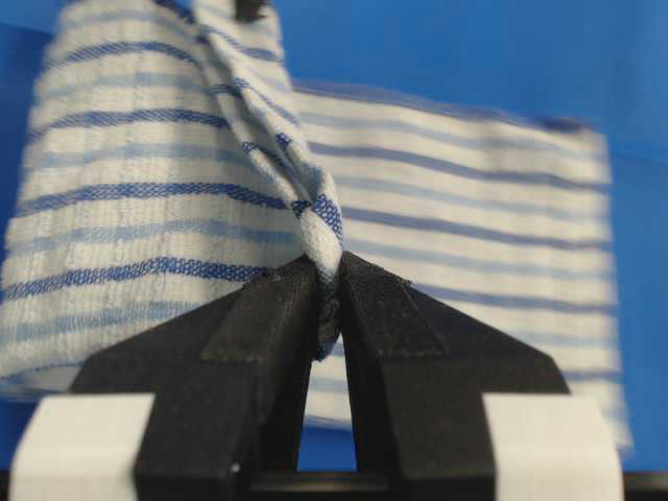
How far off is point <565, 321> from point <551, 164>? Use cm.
The distance from point <551, 164> to point <565, 321> is 6.9 cm.
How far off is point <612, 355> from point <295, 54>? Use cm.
The distance from point <295, 54> to point <612, 355> is 18.2 cm.
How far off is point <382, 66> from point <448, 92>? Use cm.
The distance from point <448, 92> to point <382, 66> is 3.2 cm.
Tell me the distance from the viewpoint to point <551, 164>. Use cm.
From where the picture was taken, point <551, 164> is about 28.6 cm away.
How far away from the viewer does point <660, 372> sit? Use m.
Point <660, 372> is at a depth of 0.269 m.
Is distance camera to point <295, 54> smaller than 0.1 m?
No
